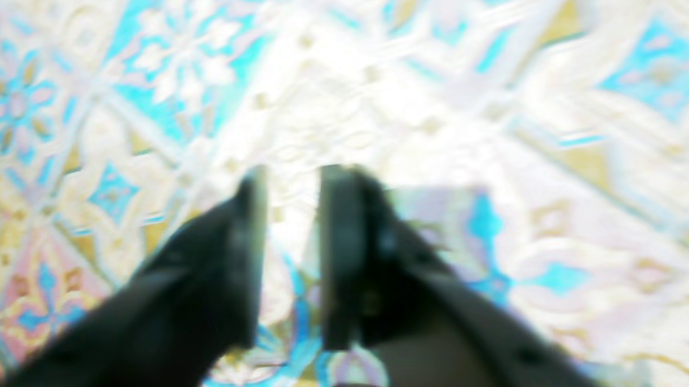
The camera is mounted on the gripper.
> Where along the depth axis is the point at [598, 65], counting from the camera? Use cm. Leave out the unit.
16.1
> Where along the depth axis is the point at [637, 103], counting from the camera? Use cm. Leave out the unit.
15.7
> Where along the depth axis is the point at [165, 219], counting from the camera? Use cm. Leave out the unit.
21.7
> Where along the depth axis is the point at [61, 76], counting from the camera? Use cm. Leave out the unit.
24.2
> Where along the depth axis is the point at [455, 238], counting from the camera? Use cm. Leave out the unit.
17.4
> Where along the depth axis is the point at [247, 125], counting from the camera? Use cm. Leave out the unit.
20.3
